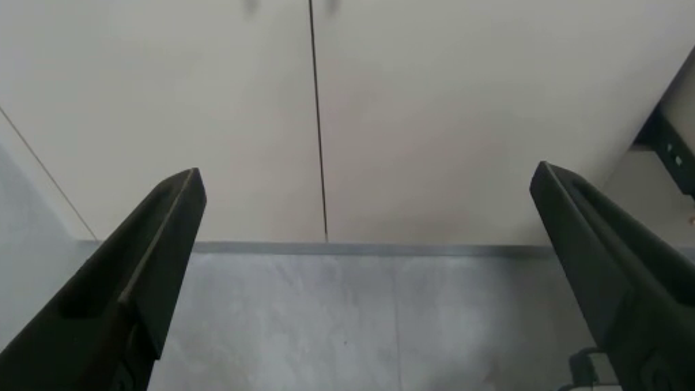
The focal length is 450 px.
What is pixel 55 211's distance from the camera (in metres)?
0.649

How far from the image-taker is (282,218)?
2.215 ft

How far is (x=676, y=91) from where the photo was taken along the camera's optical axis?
0.526m

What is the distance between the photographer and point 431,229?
2.297ft

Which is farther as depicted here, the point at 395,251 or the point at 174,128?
the point at 395,251

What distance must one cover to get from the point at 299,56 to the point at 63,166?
0.366 m

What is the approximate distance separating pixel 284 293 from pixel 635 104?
577 mm

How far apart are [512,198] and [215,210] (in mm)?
434

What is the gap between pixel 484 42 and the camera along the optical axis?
466 mm

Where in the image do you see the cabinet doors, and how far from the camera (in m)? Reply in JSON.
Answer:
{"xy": [448, 72], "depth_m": 0.492}

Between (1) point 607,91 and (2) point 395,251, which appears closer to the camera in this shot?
(1) point 607,91

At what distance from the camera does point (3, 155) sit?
0.560 m

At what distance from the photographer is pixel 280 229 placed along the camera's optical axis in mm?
695

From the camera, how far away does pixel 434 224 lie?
692 millimetres

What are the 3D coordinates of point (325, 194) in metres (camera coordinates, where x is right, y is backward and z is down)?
(-0.032, -0.638, -0.002)

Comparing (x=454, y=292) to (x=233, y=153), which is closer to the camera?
(x=233, y=153)

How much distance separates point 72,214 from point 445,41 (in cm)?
58.0

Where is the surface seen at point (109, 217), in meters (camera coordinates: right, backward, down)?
(-0.361, -0.664, 0.033)
